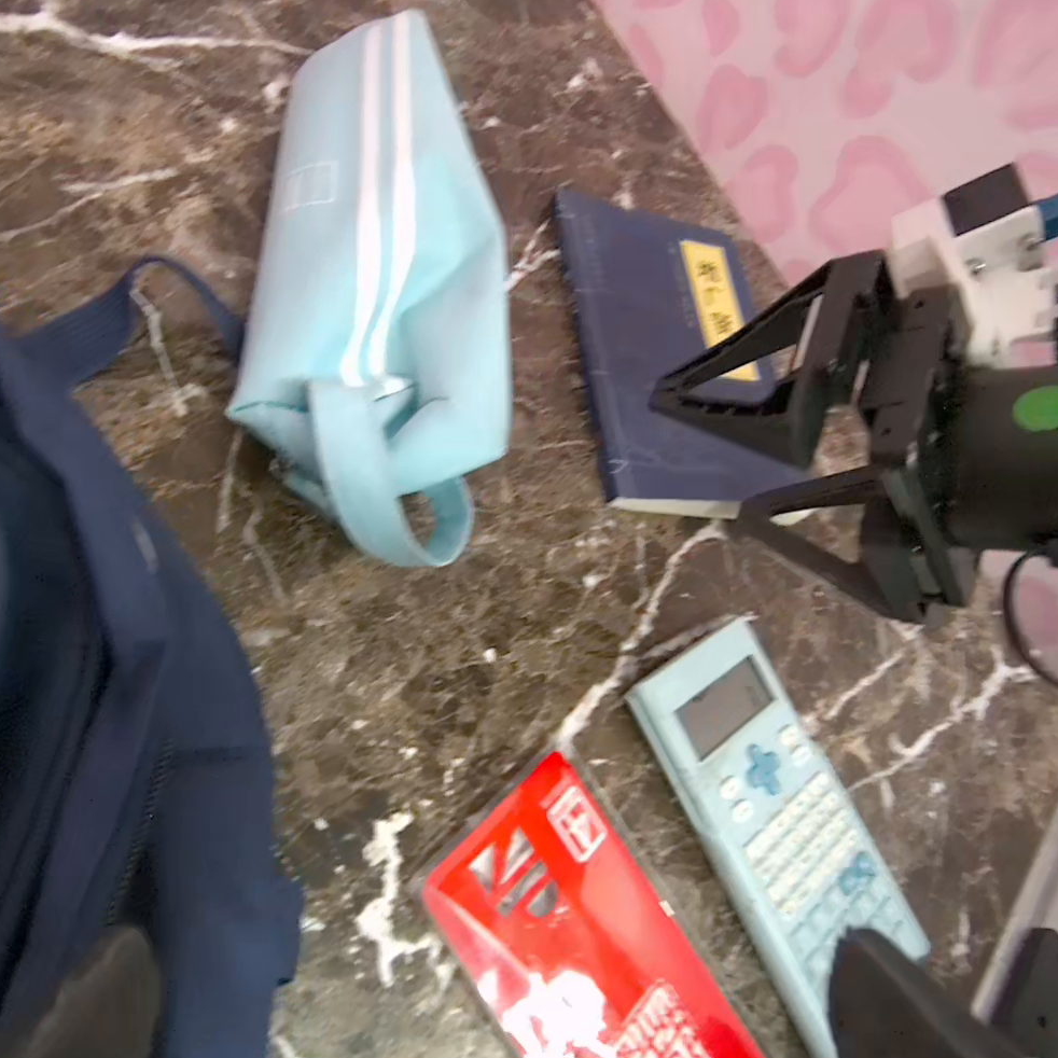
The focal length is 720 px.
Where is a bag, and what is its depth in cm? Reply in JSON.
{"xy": [429, 402], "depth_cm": 26.9}
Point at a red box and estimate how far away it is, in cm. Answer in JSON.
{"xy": [601, 994], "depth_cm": 26.2}
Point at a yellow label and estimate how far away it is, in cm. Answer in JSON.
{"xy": [709, 272], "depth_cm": 44.6}
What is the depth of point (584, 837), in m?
0.281
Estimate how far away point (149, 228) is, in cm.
30.2
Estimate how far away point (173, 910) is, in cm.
17.8
